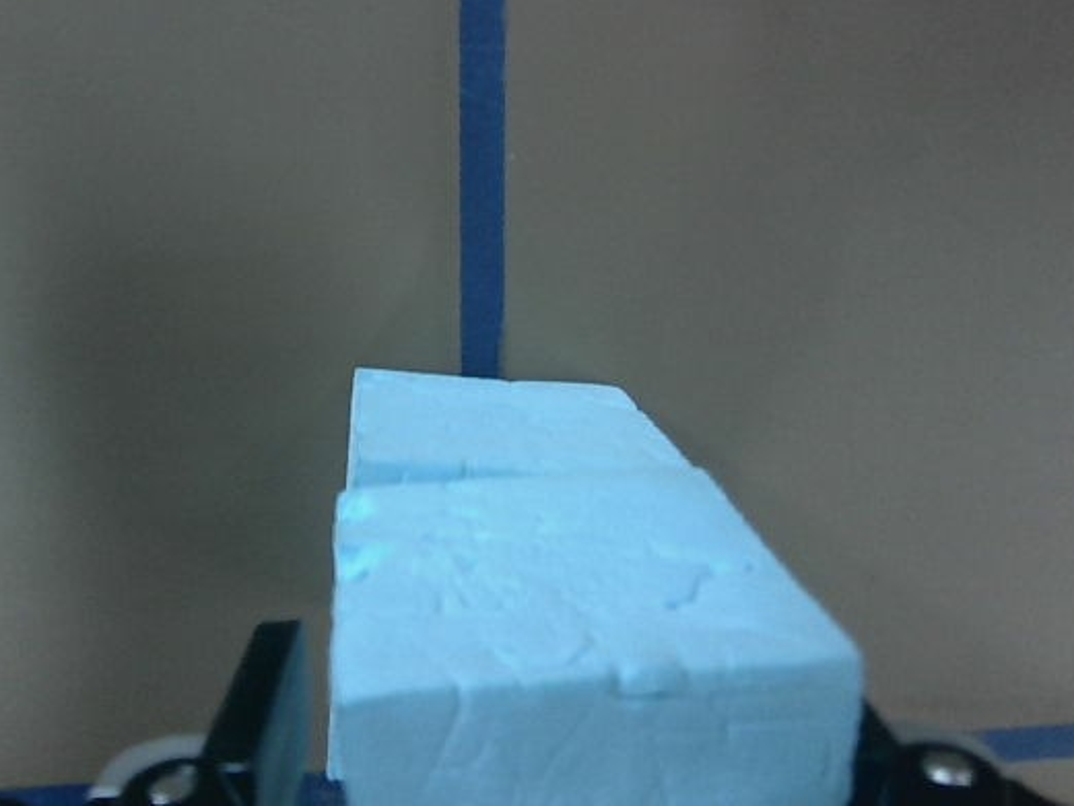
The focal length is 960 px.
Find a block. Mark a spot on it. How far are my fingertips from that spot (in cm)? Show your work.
Where the fingertips would meet: pixel (524, 658), depth ≈ 16.0 cm
Block: pixel (419, 425), depth ≈ 19.0 cm
Ahead = object depth - fingertip depth = 19.0 - 16.0 = 3.0 cm
Right of the fingertips ≈ -1.9 cm
Down from the fingertips ≈ -3.6 cm
Distance = √(ahead² + right² + down²) = √(3.0² + (-1.9)² + (-3.6)²) = 5.1 cm
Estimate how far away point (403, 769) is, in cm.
11.4
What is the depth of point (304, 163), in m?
0.211
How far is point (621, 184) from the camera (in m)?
0.216
